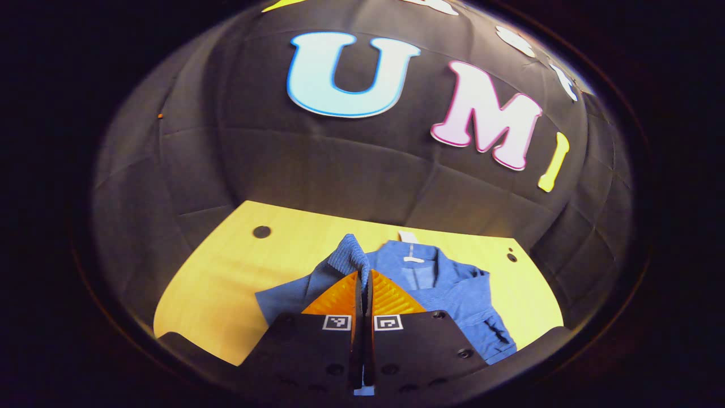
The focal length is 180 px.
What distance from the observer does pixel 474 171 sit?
45.1 cm

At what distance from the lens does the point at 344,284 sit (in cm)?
11.5

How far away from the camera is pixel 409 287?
0.369m

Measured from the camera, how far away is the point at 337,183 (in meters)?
0.490

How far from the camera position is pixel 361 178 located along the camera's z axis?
478 mm

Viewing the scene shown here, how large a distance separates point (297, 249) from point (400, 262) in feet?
0.891

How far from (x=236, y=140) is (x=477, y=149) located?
2.202ft

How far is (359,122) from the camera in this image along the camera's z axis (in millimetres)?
386

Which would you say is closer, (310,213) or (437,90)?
(437,90)

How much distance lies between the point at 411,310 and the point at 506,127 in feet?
1.846

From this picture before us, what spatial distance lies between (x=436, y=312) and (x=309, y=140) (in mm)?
453

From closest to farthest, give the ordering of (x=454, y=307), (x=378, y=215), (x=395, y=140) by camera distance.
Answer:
1. (x=454, y=307)
2. (x=395, y=140)
3. (x=378, y=215)

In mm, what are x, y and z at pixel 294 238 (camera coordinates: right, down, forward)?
(-193, 94, 475)

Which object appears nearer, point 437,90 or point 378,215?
point 437,90

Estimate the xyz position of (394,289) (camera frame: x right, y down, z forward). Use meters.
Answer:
(0.020, 0.060, 0.107)

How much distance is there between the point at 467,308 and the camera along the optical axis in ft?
0.975

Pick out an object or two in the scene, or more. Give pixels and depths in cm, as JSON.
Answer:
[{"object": "ribbed sleeve cuff", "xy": [348, 258], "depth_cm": 16.5}, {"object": "blue corduroy garment", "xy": [447, 289], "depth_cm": 35.5}, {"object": "yellow table", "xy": [226, 277], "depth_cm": 30.4}]

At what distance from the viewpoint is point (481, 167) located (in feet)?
1.444
